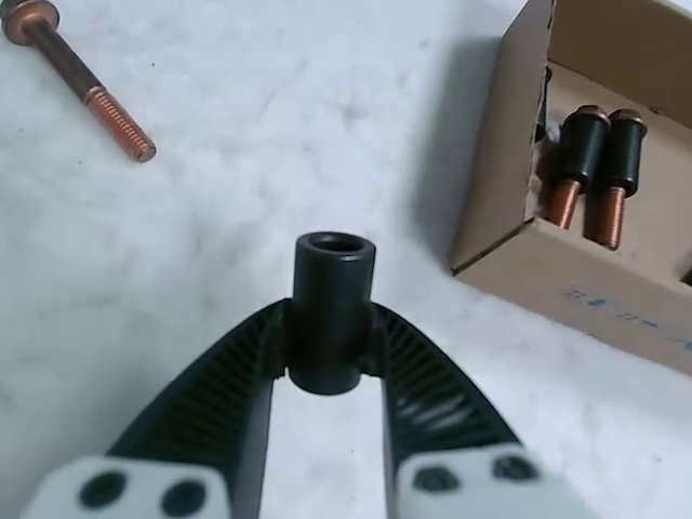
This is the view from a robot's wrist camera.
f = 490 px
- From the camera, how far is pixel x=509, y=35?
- 24.3 centimeters
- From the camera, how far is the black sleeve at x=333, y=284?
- 11.5 centimeters
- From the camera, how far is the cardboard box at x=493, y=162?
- 19.5 centimeters
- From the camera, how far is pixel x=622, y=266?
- 15.2 centimeters
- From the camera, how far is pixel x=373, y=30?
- 24.0 centimeters
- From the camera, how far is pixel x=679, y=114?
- 24.7 centimeters
